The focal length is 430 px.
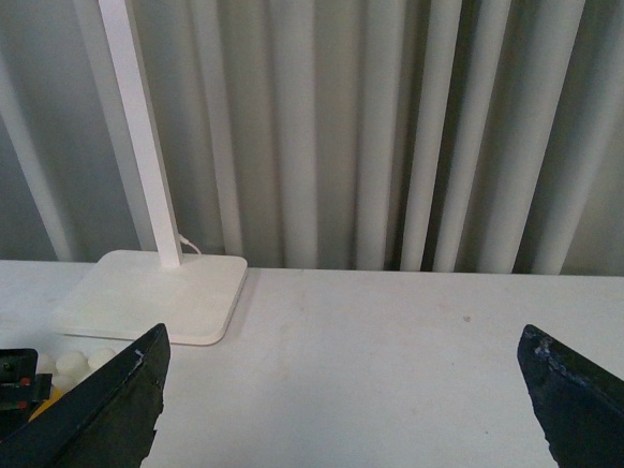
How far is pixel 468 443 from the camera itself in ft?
1.19

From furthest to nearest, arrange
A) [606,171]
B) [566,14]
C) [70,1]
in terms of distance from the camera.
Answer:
[606,171] > [70,1] > [566,14]

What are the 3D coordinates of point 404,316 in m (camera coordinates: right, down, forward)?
(0.110, 0.098, 0.509)

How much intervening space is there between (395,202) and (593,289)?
0.28 metres

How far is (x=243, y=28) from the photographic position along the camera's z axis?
0.50m

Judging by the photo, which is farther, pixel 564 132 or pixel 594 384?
pixel 564 132

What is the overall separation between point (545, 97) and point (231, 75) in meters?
0.36

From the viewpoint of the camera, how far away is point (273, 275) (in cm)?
58.3

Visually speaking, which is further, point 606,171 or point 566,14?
point 606,171

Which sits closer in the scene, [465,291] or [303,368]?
[303,368]

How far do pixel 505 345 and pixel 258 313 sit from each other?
27.9 centimetres

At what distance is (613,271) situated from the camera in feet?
2.08

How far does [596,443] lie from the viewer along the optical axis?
0.08m

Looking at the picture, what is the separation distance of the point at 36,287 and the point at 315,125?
428 millimetres

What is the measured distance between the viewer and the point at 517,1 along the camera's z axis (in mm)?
461

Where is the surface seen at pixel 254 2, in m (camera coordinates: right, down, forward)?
(-0.066, -0.265, 0.488)

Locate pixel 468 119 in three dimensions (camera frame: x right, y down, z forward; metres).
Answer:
(0.180, -0.132, 0.498)

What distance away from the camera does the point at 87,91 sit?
0.55m

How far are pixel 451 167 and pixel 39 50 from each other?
1.771 ft

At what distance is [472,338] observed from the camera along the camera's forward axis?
47.6 cm

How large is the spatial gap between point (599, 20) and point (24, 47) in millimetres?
670

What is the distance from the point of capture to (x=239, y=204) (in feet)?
2.00

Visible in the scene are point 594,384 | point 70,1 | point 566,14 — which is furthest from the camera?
point 70,1
